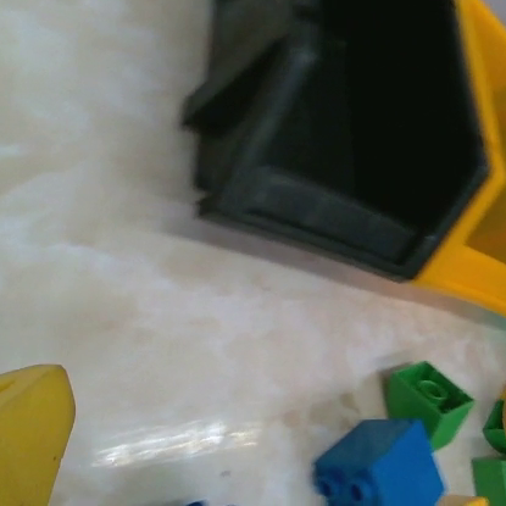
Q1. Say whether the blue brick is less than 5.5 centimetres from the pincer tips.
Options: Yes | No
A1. No

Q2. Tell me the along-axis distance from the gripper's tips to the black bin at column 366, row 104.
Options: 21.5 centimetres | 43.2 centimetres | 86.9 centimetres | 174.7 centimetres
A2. 21.5 centimetres

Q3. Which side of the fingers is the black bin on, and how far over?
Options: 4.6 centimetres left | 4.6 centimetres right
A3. 4.6 centimetres right

